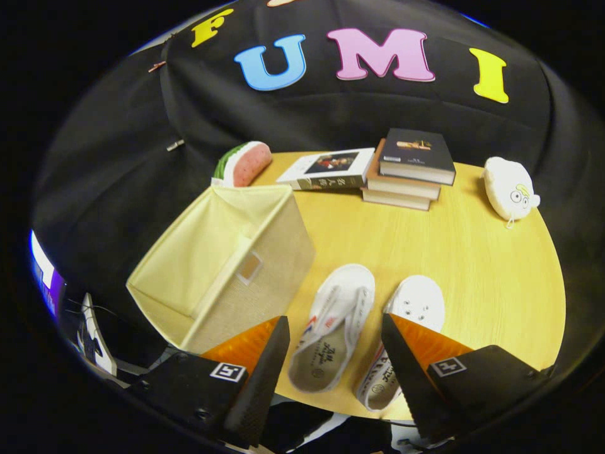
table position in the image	(x=493, y=277)
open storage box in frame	True
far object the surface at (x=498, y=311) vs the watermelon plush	The watermelon plush
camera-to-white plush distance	27.6 centimeters
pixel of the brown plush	No brown plush visible
